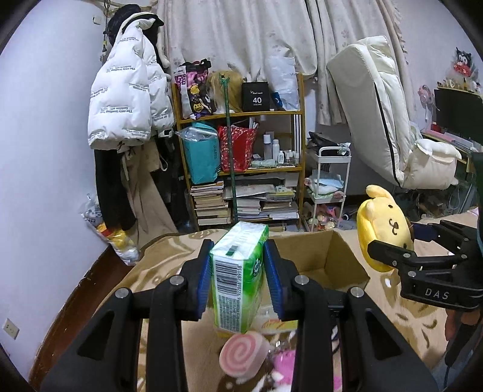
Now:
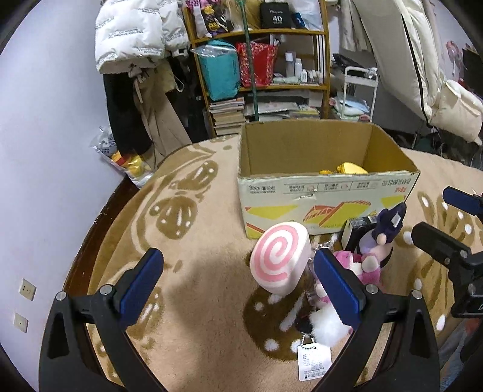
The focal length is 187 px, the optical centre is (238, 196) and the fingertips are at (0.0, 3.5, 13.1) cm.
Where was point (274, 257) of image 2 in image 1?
[237, 356]
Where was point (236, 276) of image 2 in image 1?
[211, 364]
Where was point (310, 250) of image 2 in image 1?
[266, 349]
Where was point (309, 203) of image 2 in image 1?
[264, 318]
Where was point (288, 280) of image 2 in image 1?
[247, 371]
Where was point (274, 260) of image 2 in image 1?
[237, 358]
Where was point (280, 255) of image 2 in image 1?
[242, 355]
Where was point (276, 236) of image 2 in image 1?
[239, 341]
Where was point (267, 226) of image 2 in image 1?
[234, 331]
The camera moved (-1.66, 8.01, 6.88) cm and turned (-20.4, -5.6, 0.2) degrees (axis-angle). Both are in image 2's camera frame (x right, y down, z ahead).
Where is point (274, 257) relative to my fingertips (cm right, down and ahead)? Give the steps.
Same point in image 1: (237, 356)
Lens distortion: too large to triangulate
Estimated depth ≈ 18.5 cm
Right of the camera ≈ 3.7 cm
Down from the camera ≈ 6.3 cm
From the fingertips = (right, down, depth) − fingertips = (3.7, 6.3, 18.5) − (0.0, 3.5, 13.1) = (3.7, 2.8, 5.4) cm
Between the fingers? no
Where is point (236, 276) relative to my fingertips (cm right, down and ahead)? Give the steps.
Same point in image 1: (211, 364)
Lens distortion: too large to triangulate
Estimated depth ≈ 22.6 cm
Right of the camera ≈ -0.2 cm
Down from the camera ≈ 10.4 cm
From the fingertips = (right, down, depth) − fingertips = (-0.2, 10.4, 22.6) − (0.0, 3.5, 13.1) = (-0.2, 6.9, 9.5) cm
Between the fingers? no
